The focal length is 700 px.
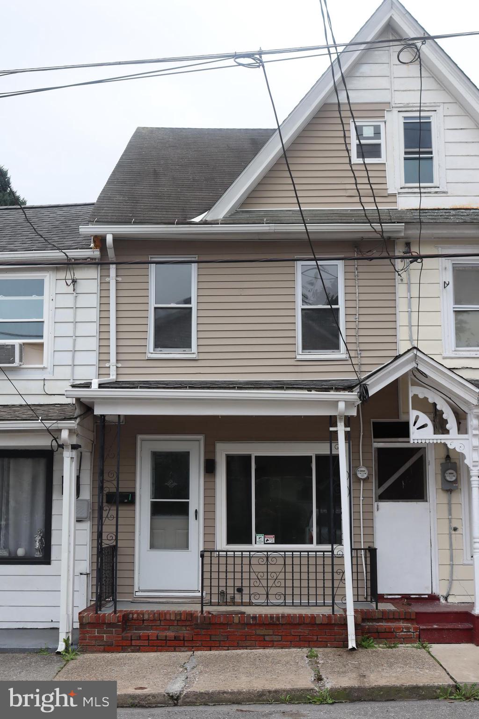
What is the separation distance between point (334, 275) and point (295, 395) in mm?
2569

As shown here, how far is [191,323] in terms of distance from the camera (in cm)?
1073

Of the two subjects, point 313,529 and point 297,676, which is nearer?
point 297,676

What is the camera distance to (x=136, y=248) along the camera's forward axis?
10.7 meters

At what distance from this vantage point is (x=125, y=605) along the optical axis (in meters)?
9.67

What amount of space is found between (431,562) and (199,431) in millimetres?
3849

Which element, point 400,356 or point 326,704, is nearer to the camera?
point 326,704

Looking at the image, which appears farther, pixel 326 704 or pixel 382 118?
pixel 382 118

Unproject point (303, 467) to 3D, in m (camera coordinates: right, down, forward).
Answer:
(0.96, 1.62, 10.45)

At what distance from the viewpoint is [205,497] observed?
33.9ft

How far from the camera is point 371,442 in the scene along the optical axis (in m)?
10.4

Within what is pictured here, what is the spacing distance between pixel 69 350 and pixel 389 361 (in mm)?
4788

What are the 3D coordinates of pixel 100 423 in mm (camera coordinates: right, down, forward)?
(-1898, 877, 9539)

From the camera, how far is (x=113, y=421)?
10.4 m

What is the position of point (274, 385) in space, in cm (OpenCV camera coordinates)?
(49, 35, 968)

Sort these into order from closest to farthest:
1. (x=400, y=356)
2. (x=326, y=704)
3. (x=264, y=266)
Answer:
(x=326, y=704) < (x=400, y=356) < (x=264, y=266)

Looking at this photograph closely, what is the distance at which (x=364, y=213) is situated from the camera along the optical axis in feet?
34.2

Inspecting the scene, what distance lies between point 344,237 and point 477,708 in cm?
642

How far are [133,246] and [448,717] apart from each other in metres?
7.47

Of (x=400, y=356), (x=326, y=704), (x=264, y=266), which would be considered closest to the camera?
(x=326, y=704)

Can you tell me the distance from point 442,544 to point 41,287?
23.4 ft

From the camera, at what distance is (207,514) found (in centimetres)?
1028

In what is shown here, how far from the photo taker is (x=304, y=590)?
1002 centimetres
